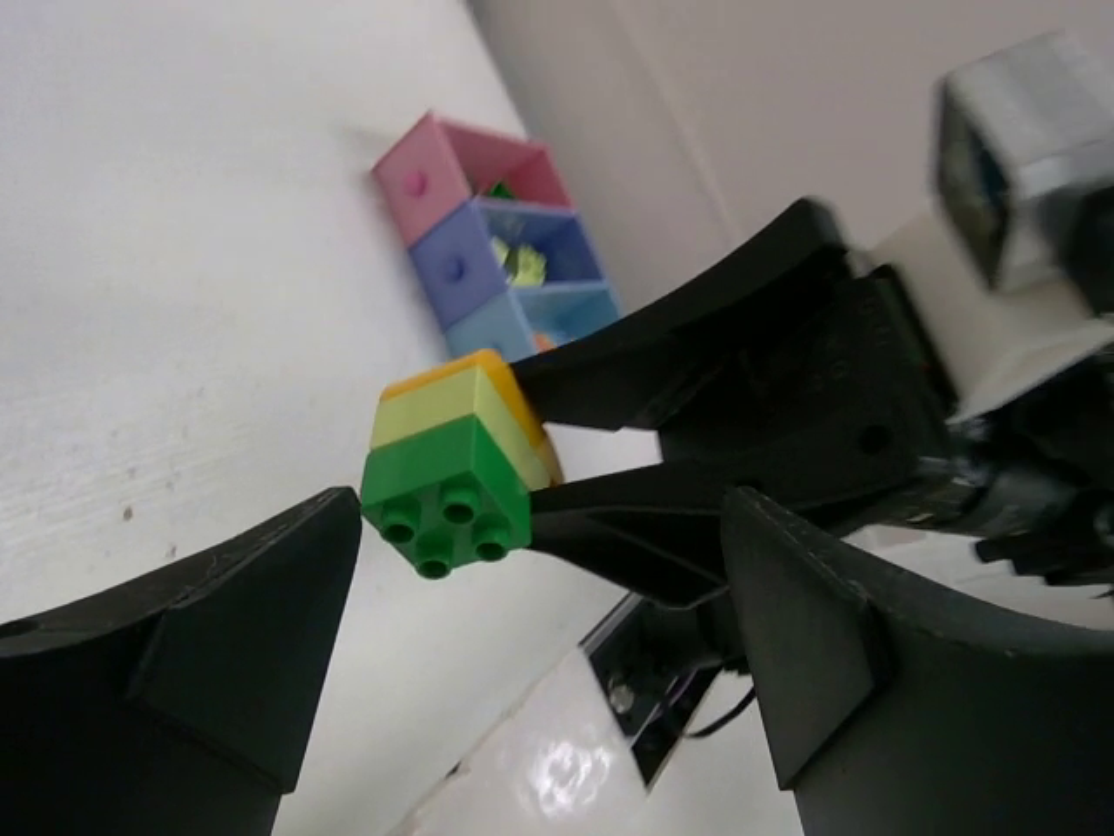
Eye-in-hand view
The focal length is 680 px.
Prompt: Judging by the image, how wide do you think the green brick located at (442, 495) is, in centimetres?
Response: 3.7 centimetres

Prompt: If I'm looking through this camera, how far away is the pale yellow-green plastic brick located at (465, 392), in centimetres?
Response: 17.4 centimetres

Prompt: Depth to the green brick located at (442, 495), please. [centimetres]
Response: 15.6 centimetres

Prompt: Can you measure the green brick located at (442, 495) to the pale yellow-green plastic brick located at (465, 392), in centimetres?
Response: 3.0 centimetres

